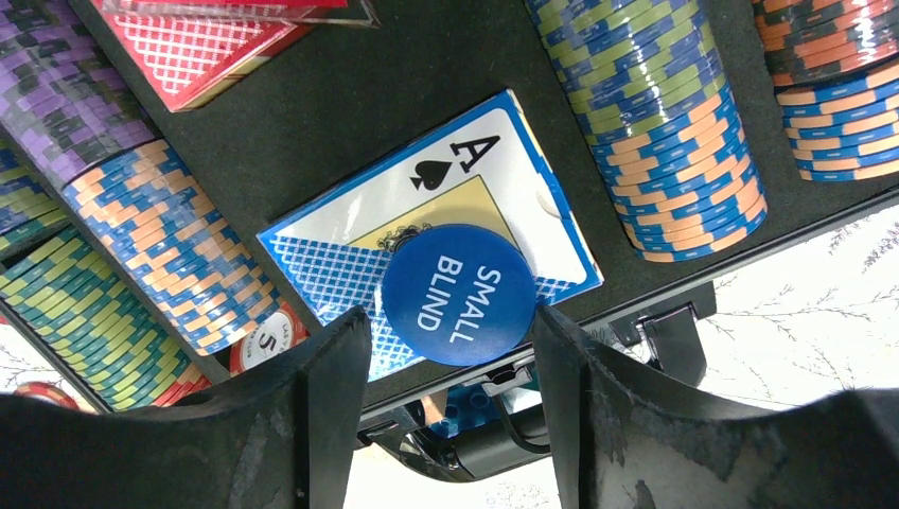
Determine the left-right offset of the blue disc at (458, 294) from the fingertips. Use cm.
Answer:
right: 0.2 cm
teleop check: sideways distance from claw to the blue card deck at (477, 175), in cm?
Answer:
right: 0.8 cm
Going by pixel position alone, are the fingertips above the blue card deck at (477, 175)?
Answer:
no
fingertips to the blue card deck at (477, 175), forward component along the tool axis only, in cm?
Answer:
2.1 cm
